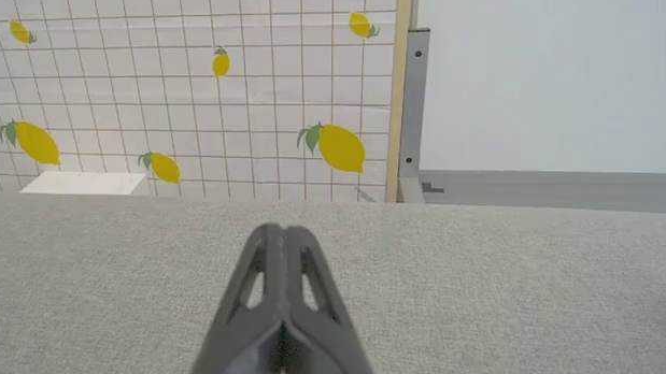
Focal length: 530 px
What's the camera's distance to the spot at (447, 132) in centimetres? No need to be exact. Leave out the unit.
112
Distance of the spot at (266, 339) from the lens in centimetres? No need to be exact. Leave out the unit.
8
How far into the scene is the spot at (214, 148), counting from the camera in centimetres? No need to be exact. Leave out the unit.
97
